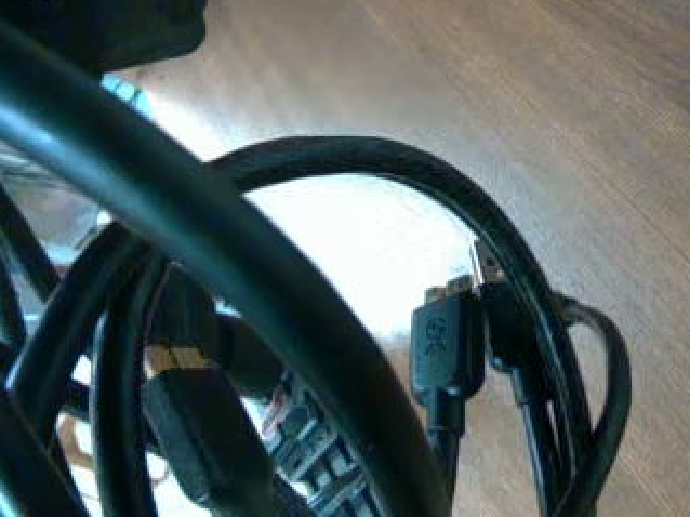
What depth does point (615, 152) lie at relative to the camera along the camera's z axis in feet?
1.434

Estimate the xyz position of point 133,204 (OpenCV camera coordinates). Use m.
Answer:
(-0.017, -0.004, 0.059)

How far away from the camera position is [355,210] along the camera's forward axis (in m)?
0.606

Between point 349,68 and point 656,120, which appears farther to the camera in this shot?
point 349,68

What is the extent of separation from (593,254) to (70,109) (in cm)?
41.4

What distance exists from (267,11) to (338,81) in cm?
17.2

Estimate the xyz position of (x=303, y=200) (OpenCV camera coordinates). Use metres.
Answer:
(-0.035, -0.052, 0.661)

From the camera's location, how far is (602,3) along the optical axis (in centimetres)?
47.3

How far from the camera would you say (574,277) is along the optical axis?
17.20 inches

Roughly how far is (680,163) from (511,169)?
0.405 feet

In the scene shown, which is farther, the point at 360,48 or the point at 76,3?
the point at 360,48

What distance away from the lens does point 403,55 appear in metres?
0.611

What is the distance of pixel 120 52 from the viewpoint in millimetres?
164

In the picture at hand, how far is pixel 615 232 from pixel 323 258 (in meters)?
0.274

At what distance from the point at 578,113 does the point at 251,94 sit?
40.1cm

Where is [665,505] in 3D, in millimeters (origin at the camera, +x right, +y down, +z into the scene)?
(176, 136, 359)

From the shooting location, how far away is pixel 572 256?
0.442 m

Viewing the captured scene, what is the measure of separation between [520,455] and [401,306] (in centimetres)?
15.6

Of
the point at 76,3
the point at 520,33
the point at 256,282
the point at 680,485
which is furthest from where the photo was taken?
the point at 520,33

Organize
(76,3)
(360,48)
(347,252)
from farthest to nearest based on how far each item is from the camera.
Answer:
(360,48) > (347,252) > (76,3)

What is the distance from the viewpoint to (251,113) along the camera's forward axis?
2.491 ft

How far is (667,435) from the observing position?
368mm

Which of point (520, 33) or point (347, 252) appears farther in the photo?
point (347, 252)
